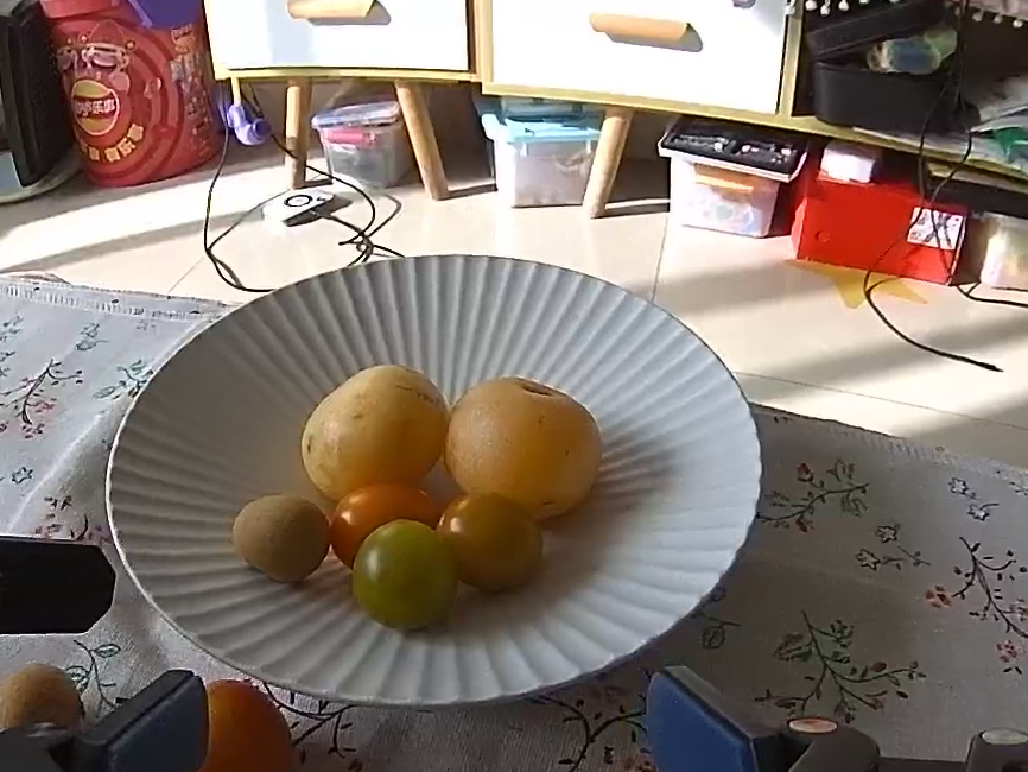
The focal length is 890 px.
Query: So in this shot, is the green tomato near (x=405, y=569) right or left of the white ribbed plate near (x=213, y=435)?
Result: right
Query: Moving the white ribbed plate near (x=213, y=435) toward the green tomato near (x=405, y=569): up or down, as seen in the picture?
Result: down
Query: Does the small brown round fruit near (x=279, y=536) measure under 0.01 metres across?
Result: no
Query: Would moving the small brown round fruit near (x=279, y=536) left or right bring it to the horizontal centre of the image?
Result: right
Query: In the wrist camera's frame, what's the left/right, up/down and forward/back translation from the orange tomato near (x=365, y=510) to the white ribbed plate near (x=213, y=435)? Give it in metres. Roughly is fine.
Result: 0.06 metres left, 0.02 metres up, 0.04 metres forward
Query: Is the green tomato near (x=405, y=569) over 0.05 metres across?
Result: no
